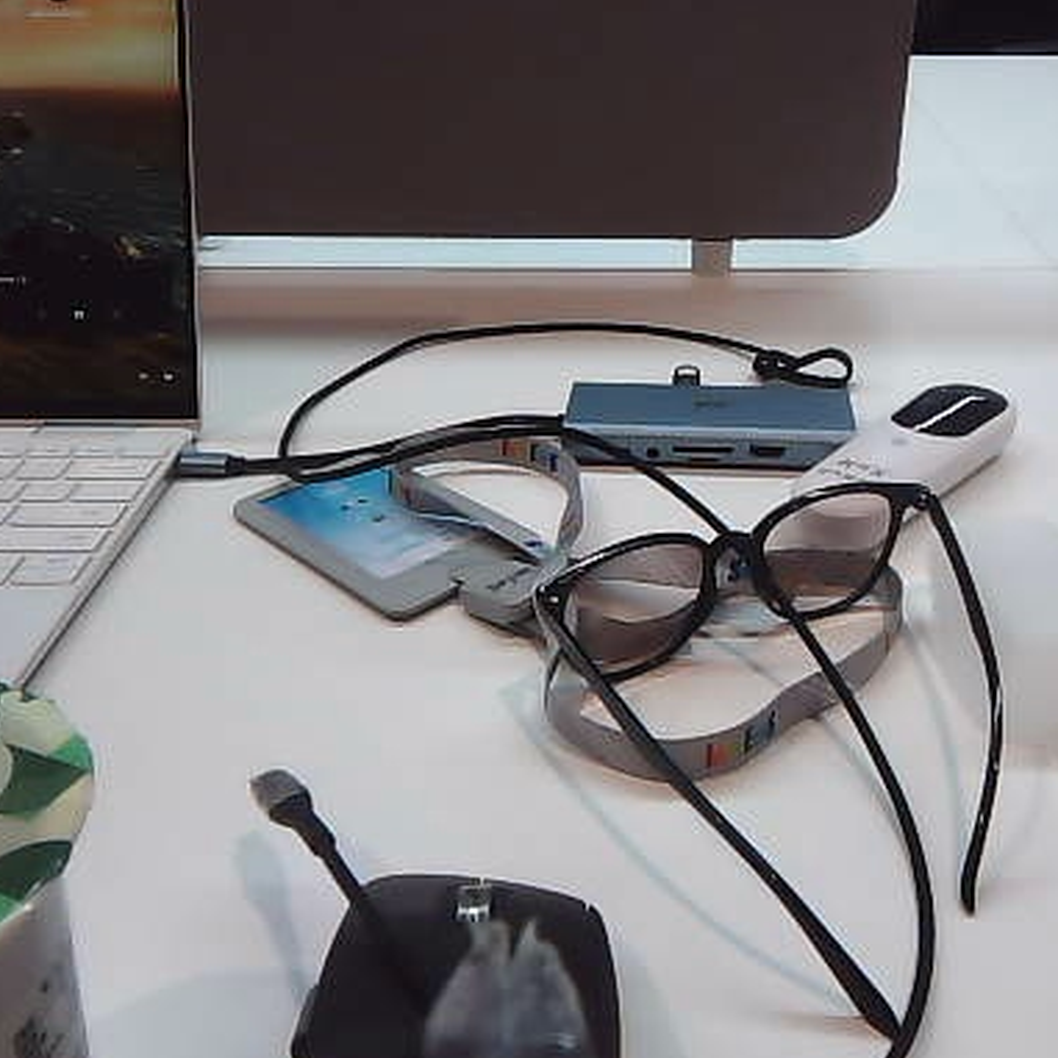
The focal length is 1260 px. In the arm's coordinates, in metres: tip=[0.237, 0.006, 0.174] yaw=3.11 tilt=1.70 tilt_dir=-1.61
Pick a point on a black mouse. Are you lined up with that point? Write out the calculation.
Black mouse: pixel (384, 1034)
Going straight down, the gripper lands: below the picture
Gap right in the picture ≈ -0.041 m
Gap up in the picture ≈ 0.090 m
Picture right, in the arm's axes = (cos(yaw), sin(yaw)) = (cos(3.11), sin(3.11)) = (-1.000, 0.032)
Picture up, in the arm's axes = (-sin(yaw), cos(yaw)) = (-0.032, -1.000)
Move = gap right × picture right + gap up × picture up = -0.041 × (-1.000, 0.032) + 0.090 × (-0.032, -1.000) = (0.038, -0.091) m
New position = tip + move = (0.237, 0.006) + (0.038, -0.091) = (0.275, -0.085) m
Distance to move = √(0.038² + (-0.091)²) = 0.099 m
Lined up (within 0.02 m)? 0.099 ≥ 0.02, so no
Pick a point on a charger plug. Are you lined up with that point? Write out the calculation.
Charger plug: pixel (276, 790)
Going straight down, the gripper lands: below the picture
Gap right in the picture ≈ -0.079 m
Gap up in the picture ≈ 0.160 m
Picture right, in the arm's axes = (cos(yaw), sin(yaw)) = (cos(3.11), sin(3.11)) = (-1.000, 0.032)
Picture up, in the arm's axes = (-sin(yaw), cos(yaw)) = (-0.032, -1.000)
Move = gap right × picture right + gap up × picture up = -0.079 × (-1.000, 0.032) + 0.160 × (-0.032, -1.000) = (0.074, -0.163) m
New position = tip + move = (0.237, 0.006) + (0.074, -0.163) = (0.311, -0.157) m
Distance to move = √(0.074² + (-0.163)²) = 0.179 m
Lined up (within 0.02 m)? 0.179 ≥ 0.02, so no
